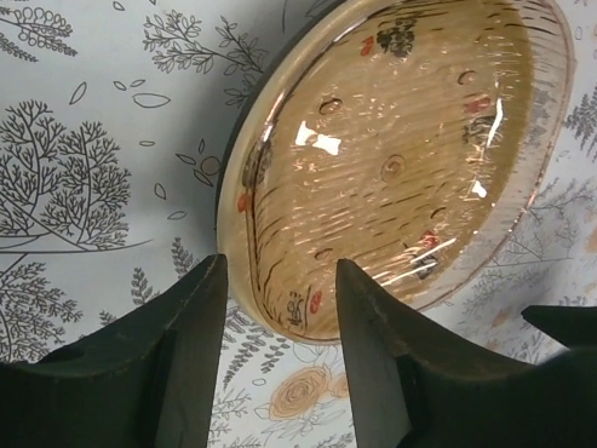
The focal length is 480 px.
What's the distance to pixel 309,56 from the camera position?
13.1 cm

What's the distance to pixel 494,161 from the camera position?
21.4 cm

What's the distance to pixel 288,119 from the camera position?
14.9 cm

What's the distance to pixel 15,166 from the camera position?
13.1 cm

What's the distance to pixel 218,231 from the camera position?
14.8 cm

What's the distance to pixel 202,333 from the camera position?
10.4 cm

